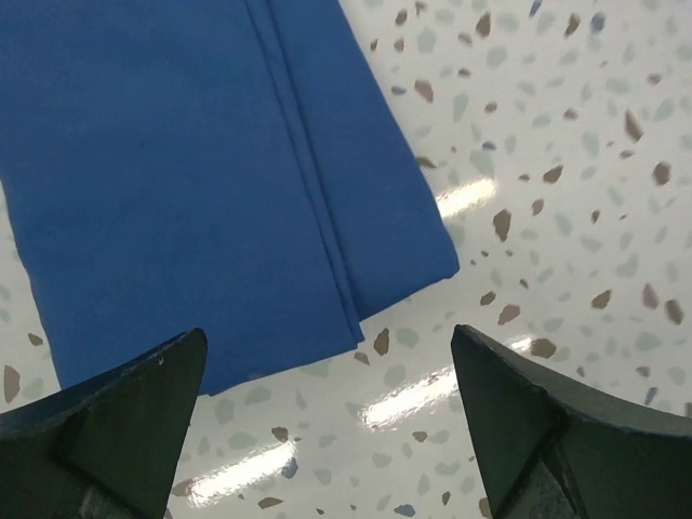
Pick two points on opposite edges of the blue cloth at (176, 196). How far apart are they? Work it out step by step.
Physical span: about 28.7 cm
Edge pixels: (7, 196), (431, 196)
Span in the image = 431 - 7 = 424 px
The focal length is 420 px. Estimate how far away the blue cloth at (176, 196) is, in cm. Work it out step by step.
Distance from the camera = focal length * physical span / span in the image = 420 * 28.7 / 424 = 28.4 cm
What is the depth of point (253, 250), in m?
0.275
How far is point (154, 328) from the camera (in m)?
0.275
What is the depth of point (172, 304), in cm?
27.5
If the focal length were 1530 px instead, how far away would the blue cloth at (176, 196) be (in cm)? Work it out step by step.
Distance from the camera = focal length * physical span / span in the image = 1530 * 28.7 / 424 = 103.6 cm
